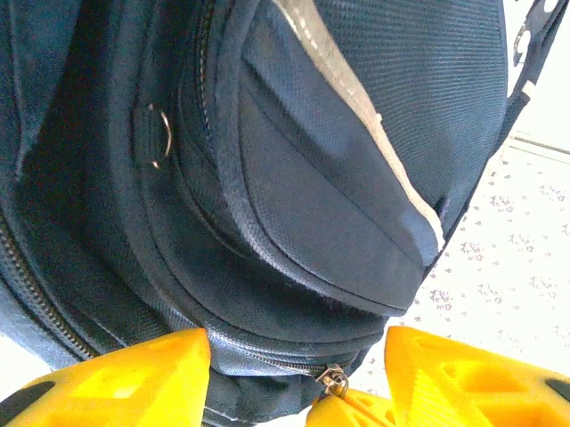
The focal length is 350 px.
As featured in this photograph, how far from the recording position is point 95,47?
0.254ft

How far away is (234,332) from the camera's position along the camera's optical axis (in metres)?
0.109

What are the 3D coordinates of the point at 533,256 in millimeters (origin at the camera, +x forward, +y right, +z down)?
(629, 445, 78)

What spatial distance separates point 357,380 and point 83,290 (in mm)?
679

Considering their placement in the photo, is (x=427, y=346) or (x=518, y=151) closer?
(x=427, y=346)

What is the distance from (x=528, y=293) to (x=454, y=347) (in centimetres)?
67.1

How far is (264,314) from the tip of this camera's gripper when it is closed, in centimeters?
2.6

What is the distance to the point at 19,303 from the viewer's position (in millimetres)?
86

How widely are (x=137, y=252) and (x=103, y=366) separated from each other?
0.105ft

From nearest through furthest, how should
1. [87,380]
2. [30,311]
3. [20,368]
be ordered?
[87,380] < [30,311] < [20,368]

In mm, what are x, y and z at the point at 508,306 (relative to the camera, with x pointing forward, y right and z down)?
(617, 390, 165)

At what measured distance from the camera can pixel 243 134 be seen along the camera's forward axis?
0.283ft

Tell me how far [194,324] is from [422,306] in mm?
656

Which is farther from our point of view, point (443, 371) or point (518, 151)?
point (518, 151)

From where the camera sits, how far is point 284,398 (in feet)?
0.483

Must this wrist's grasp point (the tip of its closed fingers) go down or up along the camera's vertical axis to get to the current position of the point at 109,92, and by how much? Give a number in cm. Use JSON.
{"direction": "up", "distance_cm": 6.3}

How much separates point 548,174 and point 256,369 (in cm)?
76.2

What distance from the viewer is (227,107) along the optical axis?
0.268 ft

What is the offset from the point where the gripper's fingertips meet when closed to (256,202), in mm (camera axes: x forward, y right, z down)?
(1, -10, -38)

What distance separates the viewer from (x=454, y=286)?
66.4cm

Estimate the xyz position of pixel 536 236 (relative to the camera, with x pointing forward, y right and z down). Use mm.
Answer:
(639, 457, 41)

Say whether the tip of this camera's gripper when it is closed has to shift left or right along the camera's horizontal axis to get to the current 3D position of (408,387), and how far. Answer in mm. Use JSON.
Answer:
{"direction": "right", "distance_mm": 24}

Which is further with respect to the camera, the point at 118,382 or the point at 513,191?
the point at 513,191

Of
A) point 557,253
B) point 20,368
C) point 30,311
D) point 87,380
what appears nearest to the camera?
point 87,380

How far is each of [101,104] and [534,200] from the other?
77.8cm

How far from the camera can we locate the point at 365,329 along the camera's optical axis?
0.148 meters

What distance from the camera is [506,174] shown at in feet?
2.309
